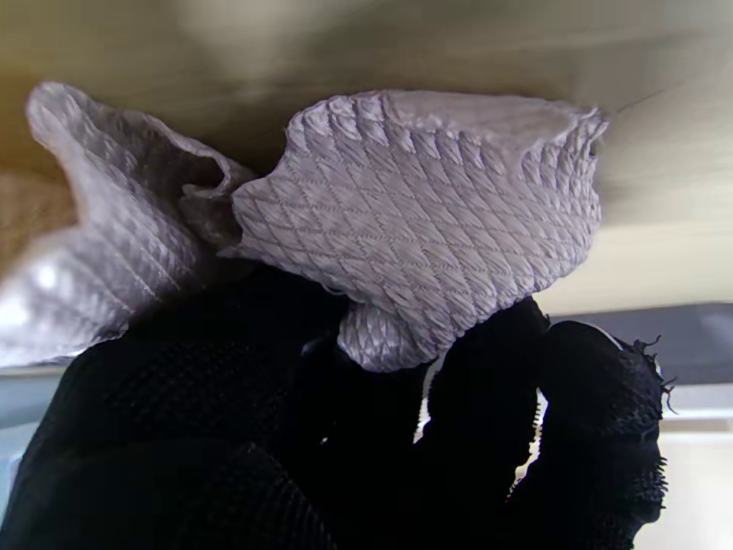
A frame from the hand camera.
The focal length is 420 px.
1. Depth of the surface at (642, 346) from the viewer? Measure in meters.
0.488m.
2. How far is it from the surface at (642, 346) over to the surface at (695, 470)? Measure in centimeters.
13.8cm.
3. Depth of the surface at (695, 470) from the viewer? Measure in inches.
18.3in.
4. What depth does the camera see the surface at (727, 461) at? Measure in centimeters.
46.3cm.
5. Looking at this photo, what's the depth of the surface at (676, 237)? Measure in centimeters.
18.2cm.
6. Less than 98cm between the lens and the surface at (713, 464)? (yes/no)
Yes.
